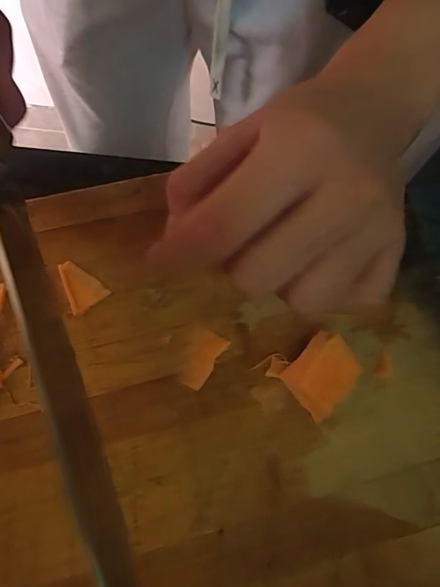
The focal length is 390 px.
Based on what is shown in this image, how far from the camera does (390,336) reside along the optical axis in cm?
19.5

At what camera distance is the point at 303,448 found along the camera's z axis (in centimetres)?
17.6

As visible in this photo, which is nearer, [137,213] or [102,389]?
[102,389]

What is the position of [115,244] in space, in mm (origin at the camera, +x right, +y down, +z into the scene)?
(-53, -25, 200)

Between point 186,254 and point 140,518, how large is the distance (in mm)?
115

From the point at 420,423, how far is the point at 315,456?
2.06 inches

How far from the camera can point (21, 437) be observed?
0.173m

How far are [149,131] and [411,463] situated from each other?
0.516 m

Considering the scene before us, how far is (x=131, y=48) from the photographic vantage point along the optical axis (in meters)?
0.412

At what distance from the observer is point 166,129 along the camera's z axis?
0.584 meters

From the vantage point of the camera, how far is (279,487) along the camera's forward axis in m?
0.171

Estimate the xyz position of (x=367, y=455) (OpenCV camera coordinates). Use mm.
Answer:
(67, 73, 178)

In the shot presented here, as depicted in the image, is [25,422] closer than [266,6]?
Yes

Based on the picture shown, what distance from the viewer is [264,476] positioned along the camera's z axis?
0.172m

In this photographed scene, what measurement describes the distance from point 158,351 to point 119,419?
35mm

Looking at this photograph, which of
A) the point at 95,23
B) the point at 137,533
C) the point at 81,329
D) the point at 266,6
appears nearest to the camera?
the point at 137,533

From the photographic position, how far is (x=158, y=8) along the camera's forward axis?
372 millimetres

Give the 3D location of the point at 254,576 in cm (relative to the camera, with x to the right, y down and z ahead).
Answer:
(1.4, 11.5, 15.9)

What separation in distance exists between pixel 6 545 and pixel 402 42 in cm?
27.4

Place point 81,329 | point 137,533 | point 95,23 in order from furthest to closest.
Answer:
point 95,23 → point 81,329 → point 137,533

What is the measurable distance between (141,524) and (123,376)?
6.2 cm

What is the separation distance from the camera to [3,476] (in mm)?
166

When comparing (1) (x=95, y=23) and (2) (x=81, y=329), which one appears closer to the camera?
(2) (x=81, y=329)
